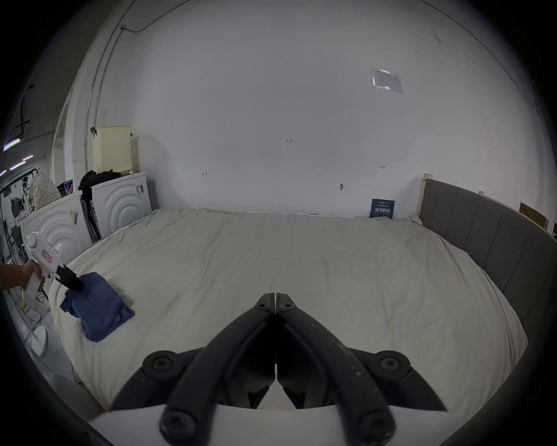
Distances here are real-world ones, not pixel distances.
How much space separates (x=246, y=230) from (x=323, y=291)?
48.7cm

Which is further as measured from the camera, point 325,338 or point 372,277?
point 372,277

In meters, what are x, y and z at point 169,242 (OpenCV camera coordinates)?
(-0.498, 0.084, 0.645)

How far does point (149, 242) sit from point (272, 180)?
81.1 cm

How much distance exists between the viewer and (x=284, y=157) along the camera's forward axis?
99.4 cm

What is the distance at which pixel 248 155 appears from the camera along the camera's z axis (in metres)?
1.029

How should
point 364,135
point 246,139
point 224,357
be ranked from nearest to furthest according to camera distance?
point 224,357 → point 364,135 → point 246,139

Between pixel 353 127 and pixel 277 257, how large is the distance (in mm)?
898

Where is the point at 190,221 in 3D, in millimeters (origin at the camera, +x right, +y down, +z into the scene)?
(-524, -13, 890)

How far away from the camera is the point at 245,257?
55.7cm

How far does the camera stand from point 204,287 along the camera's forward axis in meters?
0.410

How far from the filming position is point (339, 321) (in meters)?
0.311

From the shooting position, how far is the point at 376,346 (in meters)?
0.236

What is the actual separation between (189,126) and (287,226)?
3.509ft

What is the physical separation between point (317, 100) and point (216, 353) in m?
1.154

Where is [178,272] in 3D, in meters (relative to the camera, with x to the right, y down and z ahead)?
(-0.327, 0.159, 0.458)

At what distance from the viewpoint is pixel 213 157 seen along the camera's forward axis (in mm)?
1075

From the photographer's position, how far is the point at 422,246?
54.8 cm

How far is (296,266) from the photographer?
0.507 meters

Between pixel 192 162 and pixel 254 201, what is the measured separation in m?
0.591

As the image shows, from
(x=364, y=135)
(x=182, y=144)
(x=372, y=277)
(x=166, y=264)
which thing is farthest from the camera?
(x=182, y=144)

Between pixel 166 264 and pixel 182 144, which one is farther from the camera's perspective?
pixel 182 144

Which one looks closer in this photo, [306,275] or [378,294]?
[378,294]
